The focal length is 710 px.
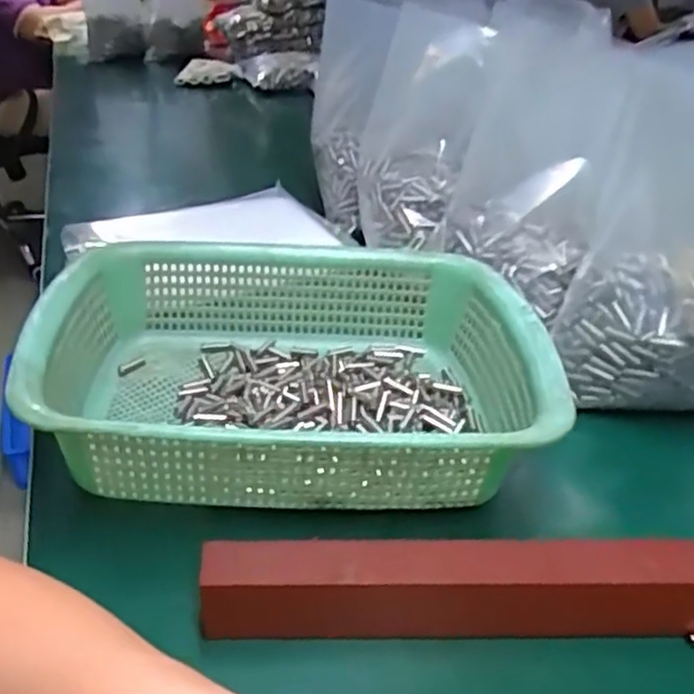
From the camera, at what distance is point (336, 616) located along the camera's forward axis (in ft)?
1.05

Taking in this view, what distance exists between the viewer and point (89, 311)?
0.47 metres

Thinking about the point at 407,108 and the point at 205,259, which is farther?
the point at 407,108

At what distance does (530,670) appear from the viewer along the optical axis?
0.32 m

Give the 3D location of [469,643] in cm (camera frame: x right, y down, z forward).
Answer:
(5.6, 13.7, 33.0)

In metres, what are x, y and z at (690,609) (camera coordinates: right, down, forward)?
(0.156, 0.120, 0.335)

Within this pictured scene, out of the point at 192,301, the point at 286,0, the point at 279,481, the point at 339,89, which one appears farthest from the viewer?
the point at 286,0

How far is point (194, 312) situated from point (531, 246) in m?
0.26

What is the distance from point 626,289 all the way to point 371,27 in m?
0.38

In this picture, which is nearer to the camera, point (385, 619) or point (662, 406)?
point (385, 619)

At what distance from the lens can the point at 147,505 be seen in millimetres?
375

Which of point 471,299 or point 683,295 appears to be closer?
point 683,295

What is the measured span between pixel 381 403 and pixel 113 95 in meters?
1.19

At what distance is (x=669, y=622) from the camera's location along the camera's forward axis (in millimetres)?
340

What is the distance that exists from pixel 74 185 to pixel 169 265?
53.5 centimetres

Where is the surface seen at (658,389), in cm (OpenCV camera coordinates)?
(19.9, 2.8, 47.6)

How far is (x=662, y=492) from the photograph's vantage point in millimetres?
494

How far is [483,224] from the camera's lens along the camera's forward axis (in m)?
0.57

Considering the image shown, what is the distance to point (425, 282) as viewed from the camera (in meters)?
0.53

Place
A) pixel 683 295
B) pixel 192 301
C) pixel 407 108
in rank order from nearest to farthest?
pixel 683 295 → pixel 192 301 → pixel 407 108

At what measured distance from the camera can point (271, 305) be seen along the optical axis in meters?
0.53

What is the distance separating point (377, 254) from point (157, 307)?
6.51 inches

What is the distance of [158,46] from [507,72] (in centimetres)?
114.2
